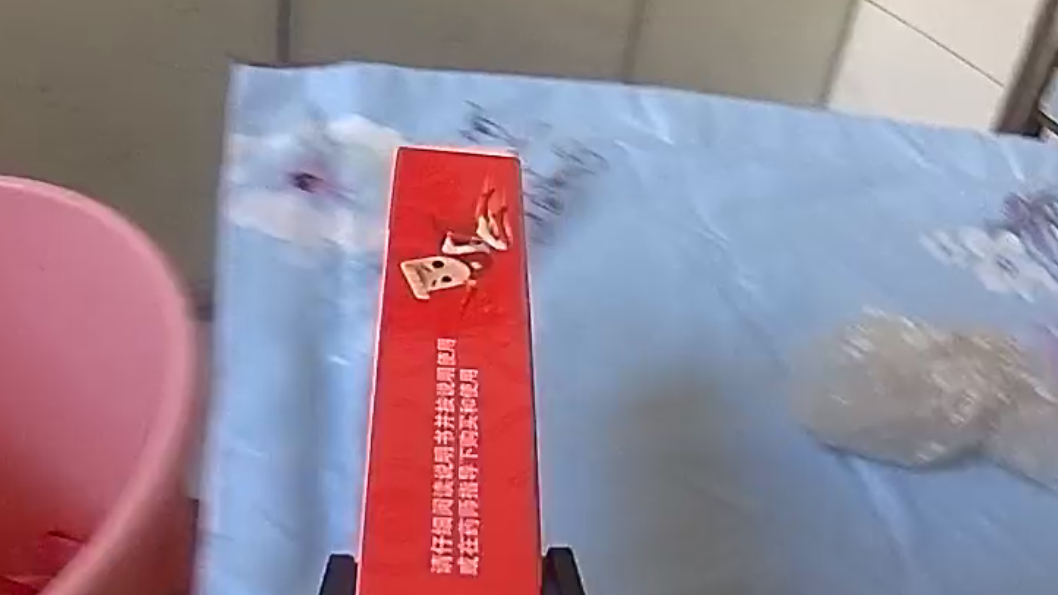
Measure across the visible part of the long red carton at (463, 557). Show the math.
True size ≈ 2.3 cm
Opposite edges: (361, 555), (539, 559)
Size in pixels = √((539 − 361)² + (559 − 555)²) = 178 px
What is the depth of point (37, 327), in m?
0.313
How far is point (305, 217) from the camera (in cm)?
29.6
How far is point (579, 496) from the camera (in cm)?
23.2
